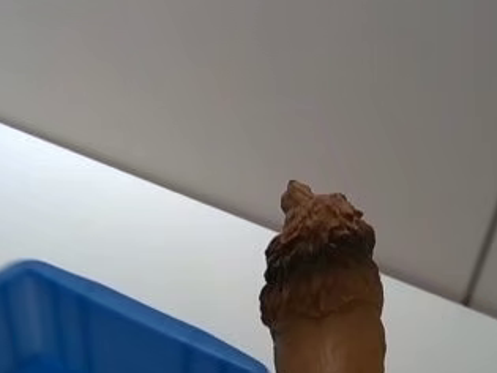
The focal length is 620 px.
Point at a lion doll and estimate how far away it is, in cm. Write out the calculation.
Position in the image: (324, 324)
Endpoints: (276, 369), (384, 363)
Size in the image = sqrt((384 - 276)^2 + (369 - 363)^2) = 108 px
Real size ≈ 2.9 cm
Distance = focal length * real size / size in the image = 620 * 2.9 / 108 = 16.6 cm
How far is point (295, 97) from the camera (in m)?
0.521
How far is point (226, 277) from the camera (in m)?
0.516
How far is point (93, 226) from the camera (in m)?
0.548
